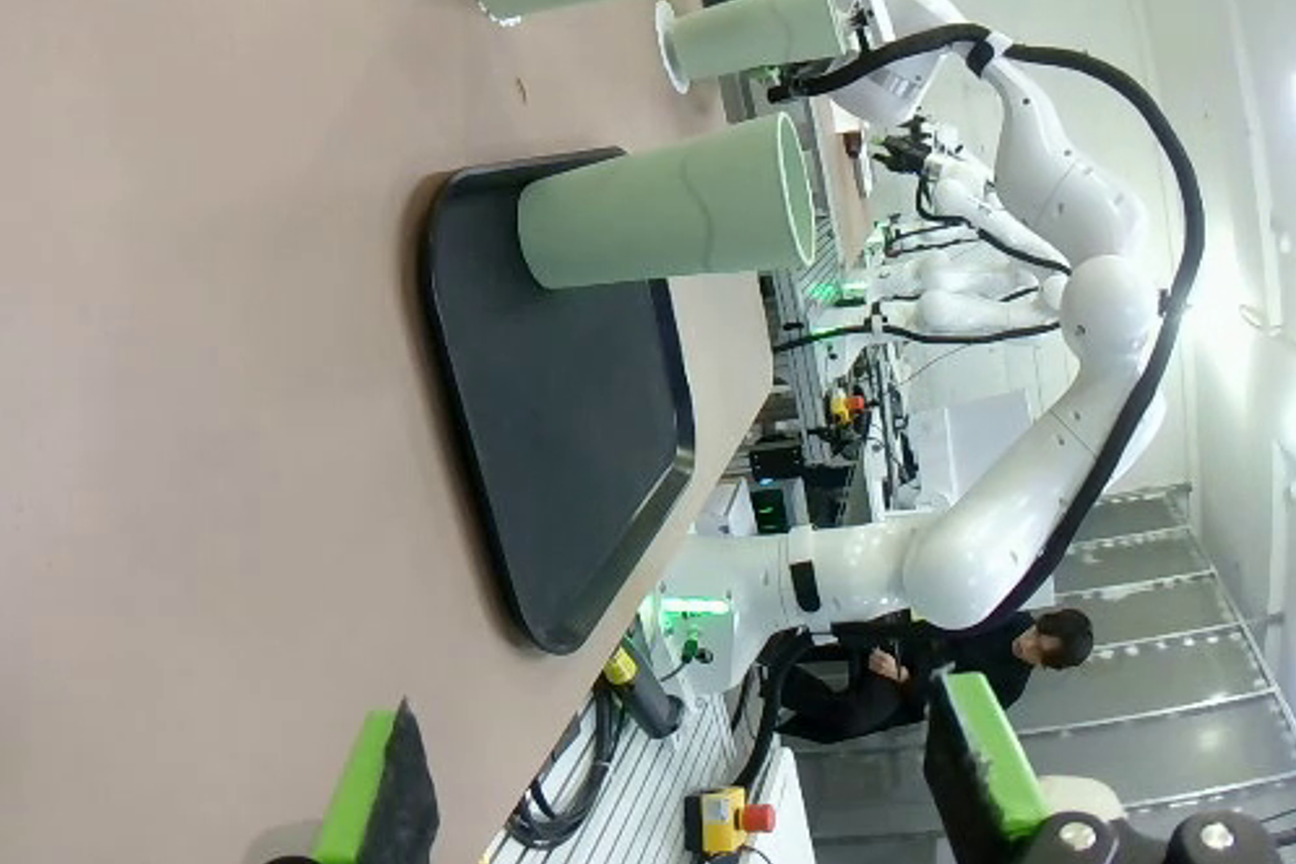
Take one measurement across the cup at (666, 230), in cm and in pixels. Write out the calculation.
Actual span: about 6.7 cm
Endpoints: (658, 152), (671, 274)
Apparent span = sqrt((671 - 658)^2 + (274 - 152)^2) = 123 px
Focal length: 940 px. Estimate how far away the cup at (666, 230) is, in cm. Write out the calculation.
Distance = focal length * actual span / apparent span = 940 * 6.7 / 123 = 51.2 cm
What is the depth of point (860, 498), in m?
2.578
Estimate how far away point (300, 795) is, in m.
0.298
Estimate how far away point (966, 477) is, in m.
2.616
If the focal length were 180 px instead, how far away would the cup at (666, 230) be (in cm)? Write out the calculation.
Distance = focal length * actual span / apparent span = 180 * 6.7 / 123 = 9.8 cm
